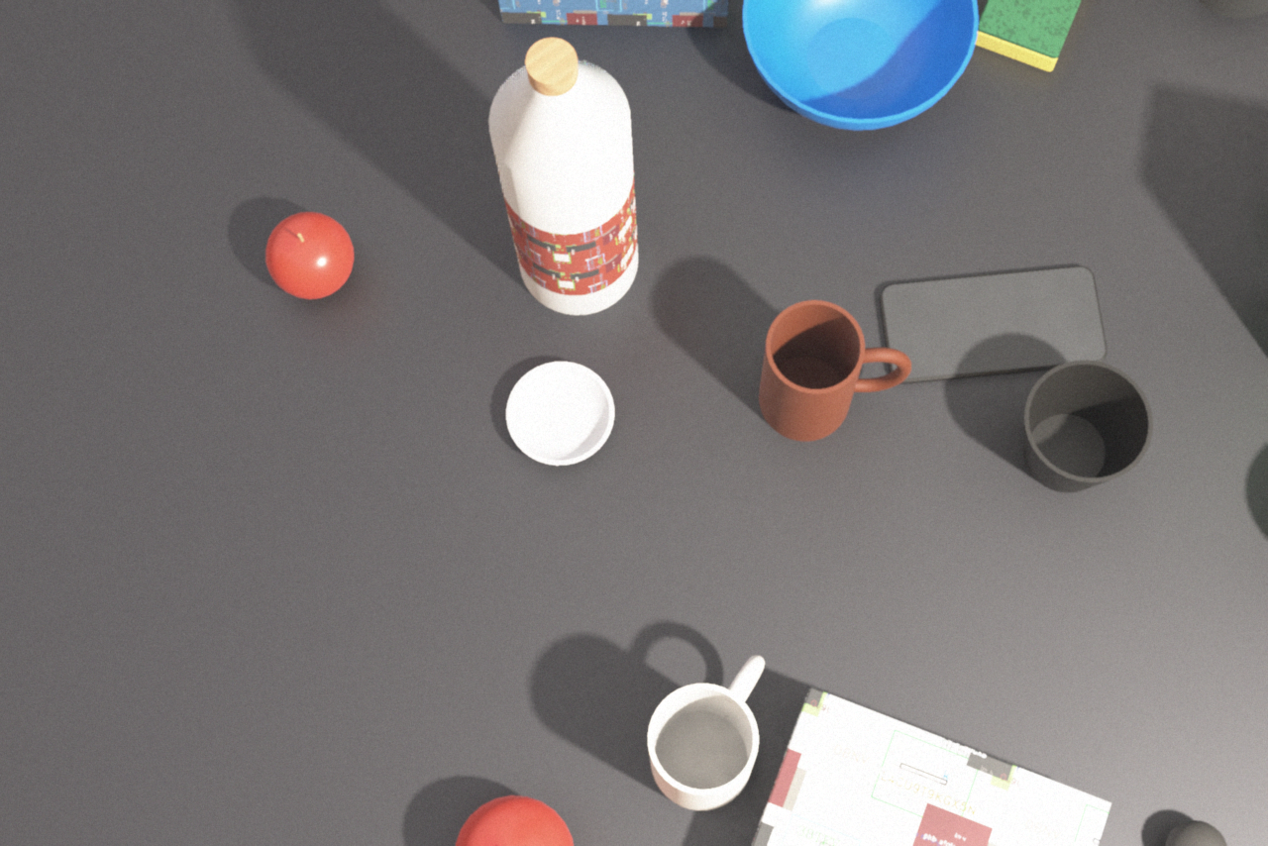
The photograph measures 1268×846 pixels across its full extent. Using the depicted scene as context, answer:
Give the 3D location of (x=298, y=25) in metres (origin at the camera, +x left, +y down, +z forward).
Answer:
(0.259, -0.307, 1.441)

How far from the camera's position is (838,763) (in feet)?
3.982

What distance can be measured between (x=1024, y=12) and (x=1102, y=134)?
10.8 cm

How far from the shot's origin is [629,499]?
52.27 inches

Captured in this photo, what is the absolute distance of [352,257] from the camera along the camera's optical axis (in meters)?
1.352

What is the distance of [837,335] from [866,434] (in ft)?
0.295

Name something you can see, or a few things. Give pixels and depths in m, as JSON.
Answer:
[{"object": "bottle", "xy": [567, 178], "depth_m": 1.142}, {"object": "mug", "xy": [705, 741], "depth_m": 1.274}]

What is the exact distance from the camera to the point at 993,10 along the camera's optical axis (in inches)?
55.19

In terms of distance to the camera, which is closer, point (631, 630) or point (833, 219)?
point (631, 630)

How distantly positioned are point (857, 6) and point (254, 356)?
527mm

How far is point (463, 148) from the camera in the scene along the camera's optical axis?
140.9cm

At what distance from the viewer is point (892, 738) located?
3.995ft

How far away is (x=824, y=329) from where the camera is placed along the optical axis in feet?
4.226

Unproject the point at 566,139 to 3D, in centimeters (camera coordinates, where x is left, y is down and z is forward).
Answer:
(4.1, -17.0, 112.1)

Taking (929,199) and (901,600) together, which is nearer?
(901,600)

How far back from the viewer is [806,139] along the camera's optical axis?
1.404m

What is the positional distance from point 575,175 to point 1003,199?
0.396 meters

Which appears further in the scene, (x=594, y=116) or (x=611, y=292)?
(x=611, y=292)
